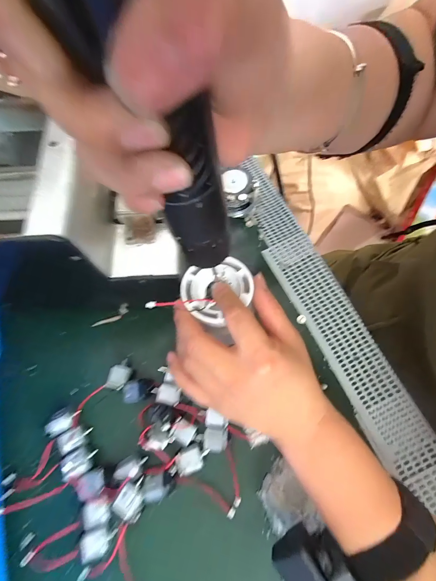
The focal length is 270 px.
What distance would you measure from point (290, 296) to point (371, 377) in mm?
107

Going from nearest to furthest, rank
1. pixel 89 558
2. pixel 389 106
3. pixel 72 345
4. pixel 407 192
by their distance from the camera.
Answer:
pixel 389 106 → pixel 89 558 → pixel 72 345 → pixel 407 192

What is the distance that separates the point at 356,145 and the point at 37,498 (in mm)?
381

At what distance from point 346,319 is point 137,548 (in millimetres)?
408

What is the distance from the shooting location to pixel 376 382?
257 millimetres

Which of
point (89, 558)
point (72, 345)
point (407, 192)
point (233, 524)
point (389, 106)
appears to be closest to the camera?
point (389, 106)

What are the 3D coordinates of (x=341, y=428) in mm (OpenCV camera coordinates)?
(89, 99, 196)

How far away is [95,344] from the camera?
286 millimetres

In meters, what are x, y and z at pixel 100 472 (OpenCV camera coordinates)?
(-0.099, 0.154, 0.231)

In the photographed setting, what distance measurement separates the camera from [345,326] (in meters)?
0.275

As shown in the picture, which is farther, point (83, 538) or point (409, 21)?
point (83, 538)

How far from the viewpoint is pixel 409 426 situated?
24.1cm

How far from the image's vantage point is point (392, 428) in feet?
0.798

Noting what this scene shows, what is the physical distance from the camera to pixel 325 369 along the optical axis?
10.35 inches

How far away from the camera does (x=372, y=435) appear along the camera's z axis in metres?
0.243

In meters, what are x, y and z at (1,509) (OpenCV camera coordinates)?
(-0.169, 0.171, 0.213)

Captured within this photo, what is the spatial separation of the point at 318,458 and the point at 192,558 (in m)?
0.347

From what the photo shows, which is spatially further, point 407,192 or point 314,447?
point 407,192

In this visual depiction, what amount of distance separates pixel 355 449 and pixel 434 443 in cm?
10.5

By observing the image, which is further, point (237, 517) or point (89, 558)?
point (237, 517)

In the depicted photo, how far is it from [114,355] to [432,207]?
3.201 feet

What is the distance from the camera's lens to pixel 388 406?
0.817ft

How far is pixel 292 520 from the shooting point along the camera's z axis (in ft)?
0.738
